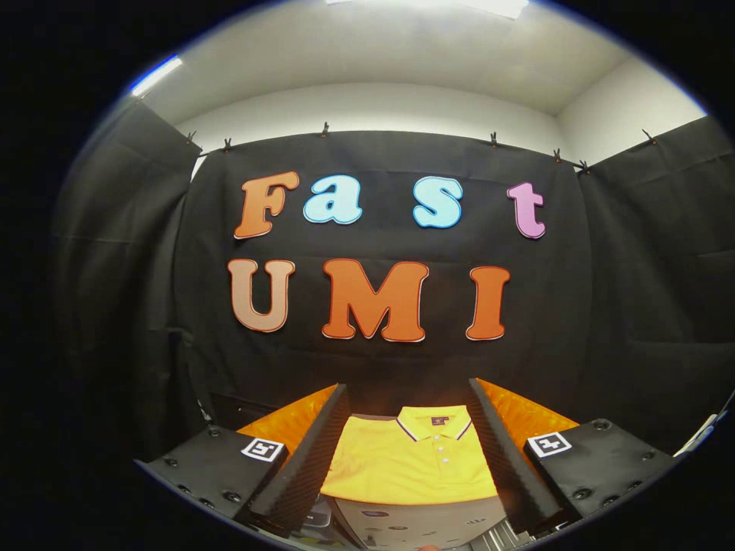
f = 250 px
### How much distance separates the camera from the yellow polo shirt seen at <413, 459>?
31.1cm.

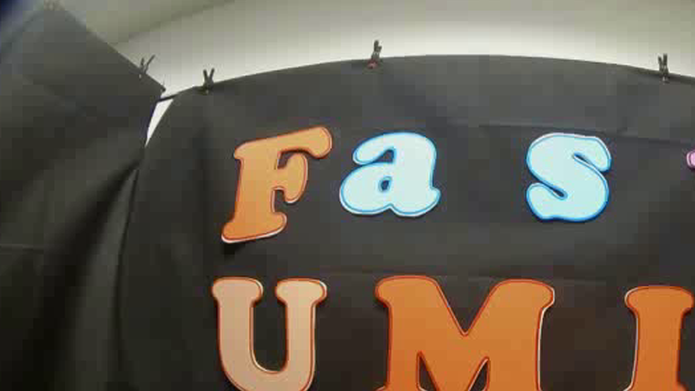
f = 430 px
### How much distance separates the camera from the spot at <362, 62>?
119.5cm.

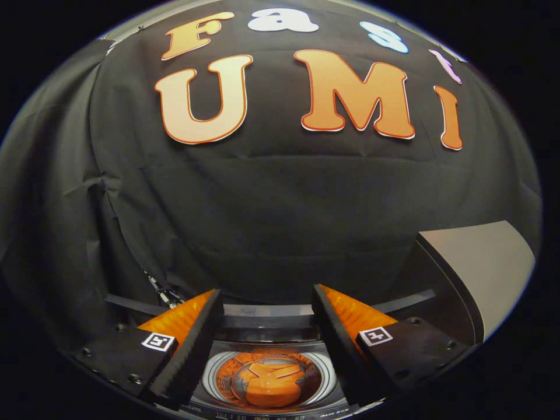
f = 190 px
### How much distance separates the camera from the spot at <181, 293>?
66.6cm.

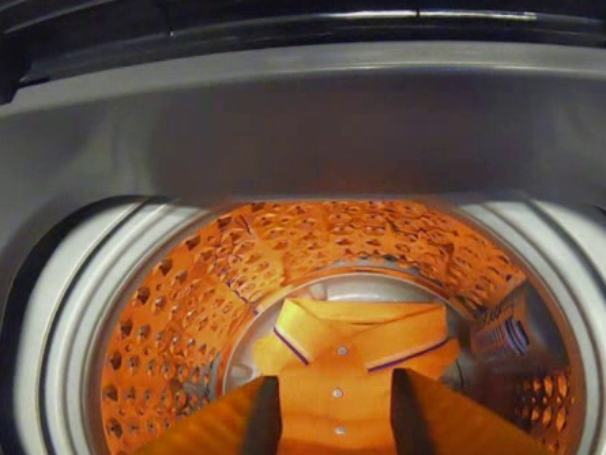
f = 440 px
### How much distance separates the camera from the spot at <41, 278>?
18.8cm.

